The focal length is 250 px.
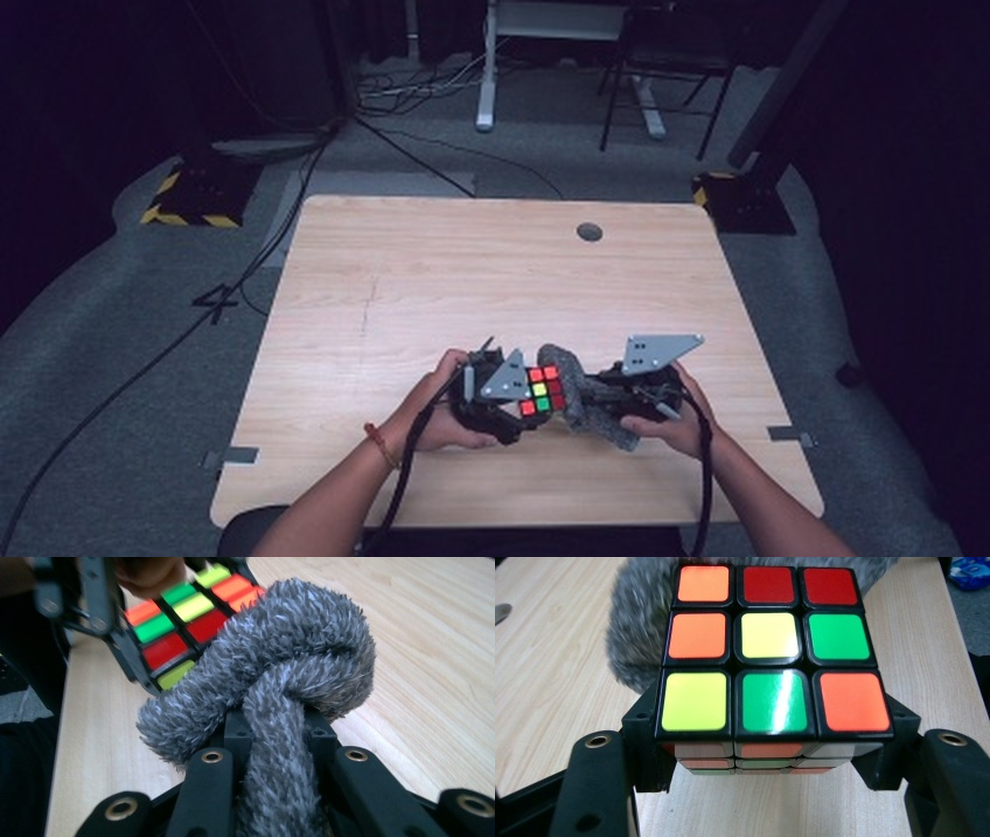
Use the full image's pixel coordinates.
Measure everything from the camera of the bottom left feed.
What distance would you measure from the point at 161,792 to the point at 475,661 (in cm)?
31.2

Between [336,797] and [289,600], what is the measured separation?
62mm

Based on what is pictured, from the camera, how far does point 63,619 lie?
120mm

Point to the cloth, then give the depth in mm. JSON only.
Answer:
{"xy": [274, 691], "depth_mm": 83}

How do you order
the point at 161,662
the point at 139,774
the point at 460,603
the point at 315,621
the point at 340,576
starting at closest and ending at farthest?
the point at 315,621 → the point at 161,662 → the point at 139,774 → the point at 460,603 → the point at 340,576

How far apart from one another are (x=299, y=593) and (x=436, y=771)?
176mm

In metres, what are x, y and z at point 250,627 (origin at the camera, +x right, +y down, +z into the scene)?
(0.001, -0.023, 0.083)

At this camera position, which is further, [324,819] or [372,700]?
[372,700]

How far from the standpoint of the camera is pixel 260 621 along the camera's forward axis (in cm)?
8.3

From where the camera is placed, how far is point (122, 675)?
25.7cm

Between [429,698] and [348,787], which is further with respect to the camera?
[429,698]

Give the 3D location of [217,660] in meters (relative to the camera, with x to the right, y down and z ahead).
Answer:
(-0.010, -0.012, 0.084)

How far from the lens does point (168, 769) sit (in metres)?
0.190

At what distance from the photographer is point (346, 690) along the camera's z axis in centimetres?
9.0

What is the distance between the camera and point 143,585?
173 mm

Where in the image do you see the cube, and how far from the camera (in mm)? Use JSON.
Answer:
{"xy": [181, 621], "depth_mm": 114}

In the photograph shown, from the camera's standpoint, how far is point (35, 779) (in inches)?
8.96

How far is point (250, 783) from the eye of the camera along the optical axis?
0.235 feet

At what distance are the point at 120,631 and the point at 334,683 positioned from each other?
9.7cm
